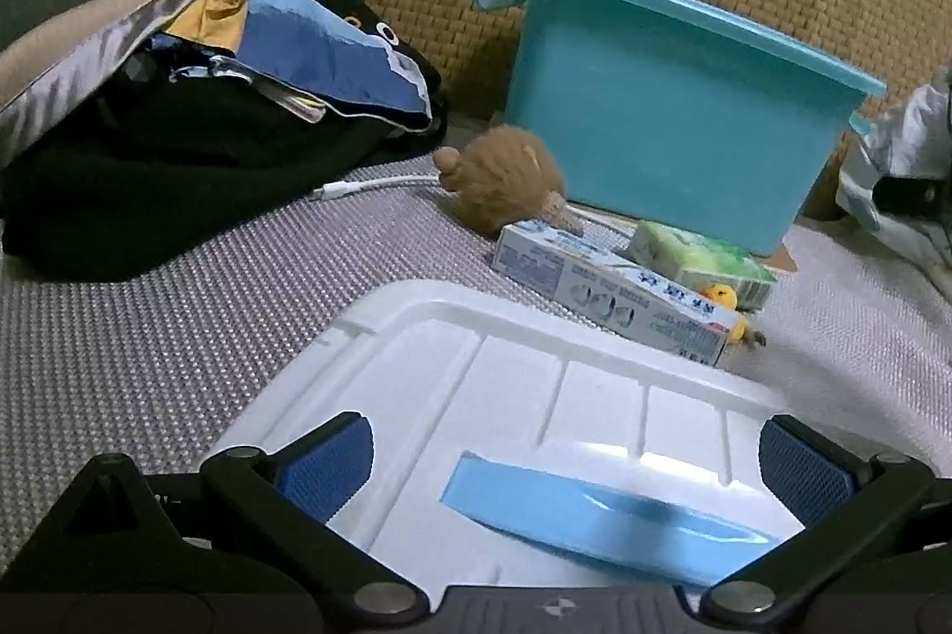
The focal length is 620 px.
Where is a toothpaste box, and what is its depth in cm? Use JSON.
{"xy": [613, 296], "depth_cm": 28.6}
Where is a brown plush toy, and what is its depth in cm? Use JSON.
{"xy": [508, 181], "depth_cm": 32.3}
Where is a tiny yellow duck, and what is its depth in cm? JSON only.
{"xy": [716, 296], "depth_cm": 30.1}
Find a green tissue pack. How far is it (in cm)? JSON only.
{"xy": [696, 254], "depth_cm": 32.9}
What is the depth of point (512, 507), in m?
0.17
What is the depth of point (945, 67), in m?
0.47
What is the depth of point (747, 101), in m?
0.38
